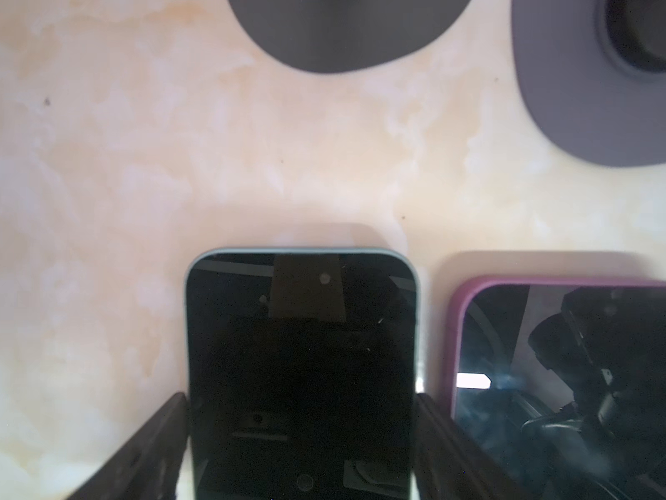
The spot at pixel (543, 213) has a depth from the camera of 100 mm.
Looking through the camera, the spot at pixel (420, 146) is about 93 mm away.
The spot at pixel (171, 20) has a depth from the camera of 81 mm.
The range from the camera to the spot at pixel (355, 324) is 89 mm.
